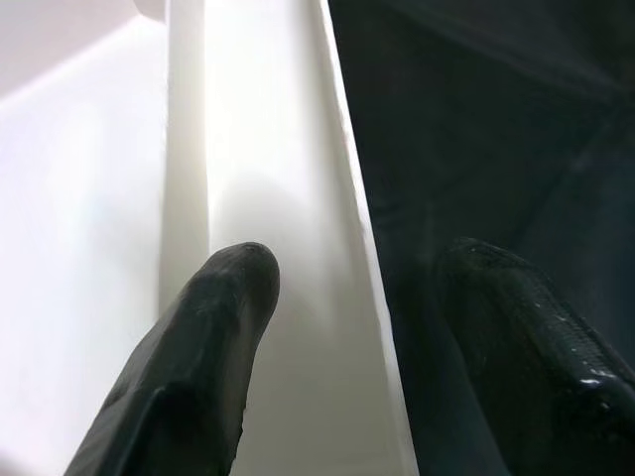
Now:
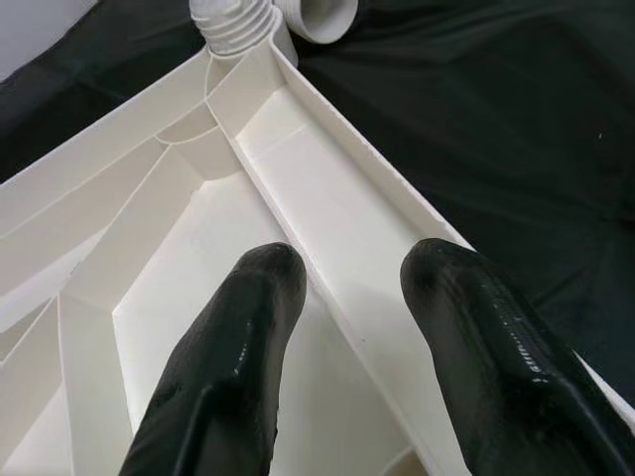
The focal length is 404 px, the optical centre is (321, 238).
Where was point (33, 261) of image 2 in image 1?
out of view
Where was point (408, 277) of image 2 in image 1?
on the gripper
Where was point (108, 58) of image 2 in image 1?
out of view
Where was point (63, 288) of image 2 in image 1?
out of view
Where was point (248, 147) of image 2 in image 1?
out of view
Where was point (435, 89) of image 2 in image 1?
out of view
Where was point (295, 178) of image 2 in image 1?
out of view
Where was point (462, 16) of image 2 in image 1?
out of view
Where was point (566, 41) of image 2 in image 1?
out of view
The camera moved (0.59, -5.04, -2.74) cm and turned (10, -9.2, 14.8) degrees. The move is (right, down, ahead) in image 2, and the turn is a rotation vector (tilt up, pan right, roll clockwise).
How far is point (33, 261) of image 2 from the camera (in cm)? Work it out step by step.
In image 1: out of view, so can't triangulate
Depth ≈ 25.4 cm
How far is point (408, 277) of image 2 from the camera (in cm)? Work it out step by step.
In image 1: it moves with the camera, so can't triangulate
Depth ≈ 9.5 cm
